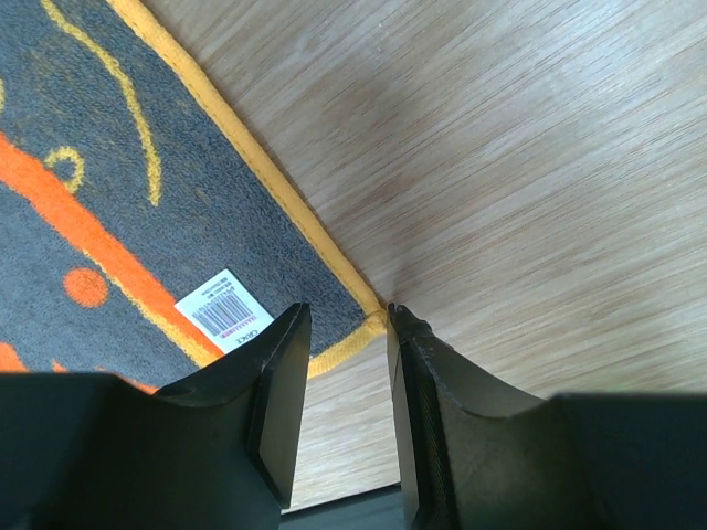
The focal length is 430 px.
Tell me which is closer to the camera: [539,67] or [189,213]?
[539,67]

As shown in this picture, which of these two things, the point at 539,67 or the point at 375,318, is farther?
the point at 375,318

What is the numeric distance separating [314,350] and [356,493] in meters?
0.095

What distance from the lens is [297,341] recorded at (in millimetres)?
121

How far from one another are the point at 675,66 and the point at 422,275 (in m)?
0.086

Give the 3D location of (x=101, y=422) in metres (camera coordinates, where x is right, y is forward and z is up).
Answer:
(-0.021, 0.035, -0.013)

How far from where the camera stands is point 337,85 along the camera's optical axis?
0.389 ft

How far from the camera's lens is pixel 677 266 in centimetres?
13.0

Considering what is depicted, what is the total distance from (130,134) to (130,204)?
25 mm

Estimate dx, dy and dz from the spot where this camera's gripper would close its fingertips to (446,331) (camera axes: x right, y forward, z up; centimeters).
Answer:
(3.6, 0.6, -0.6)

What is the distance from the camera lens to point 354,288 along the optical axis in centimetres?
15.1

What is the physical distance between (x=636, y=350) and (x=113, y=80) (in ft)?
0.622

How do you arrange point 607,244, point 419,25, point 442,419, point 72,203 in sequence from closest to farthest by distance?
point 442,419 → point 419,25 → point 607,244 → point 72,203

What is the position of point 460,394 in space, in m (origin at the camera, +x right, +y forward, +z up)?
(0.018, 0.075, -0.023)

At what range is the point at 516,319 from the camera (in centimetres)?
14.9

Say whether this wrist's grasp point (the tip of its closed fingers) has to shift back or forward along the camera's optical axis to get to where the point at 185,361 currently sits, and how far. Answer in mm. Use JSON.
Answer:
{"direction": "forward", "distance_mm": 34}

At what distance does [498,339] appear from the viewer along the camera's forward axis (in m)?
0.154

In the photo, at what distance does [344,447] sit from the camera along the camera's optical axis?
19.8cm

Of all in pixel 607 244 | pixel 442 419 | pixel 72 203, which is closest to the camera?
pixel 442 419

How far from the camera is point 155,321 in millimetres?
174

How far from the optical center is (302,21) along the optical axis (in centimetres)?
11.2

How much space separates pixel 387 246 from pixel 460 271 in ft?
0.083

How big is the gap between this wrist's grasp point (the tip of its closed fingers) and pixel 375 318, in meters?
0.012

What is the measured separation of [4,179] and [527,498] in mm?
183

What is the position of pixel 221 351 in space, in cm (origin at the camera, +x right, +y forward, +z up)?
(-5.4, 17.6, -3.6)

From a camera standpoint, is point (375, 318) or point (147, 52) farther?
point (375, 318)

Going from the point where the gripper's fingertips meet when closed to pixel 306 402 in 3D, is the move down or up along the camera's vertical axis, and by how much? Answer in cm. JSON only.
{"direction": "down", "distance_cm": 4.1}
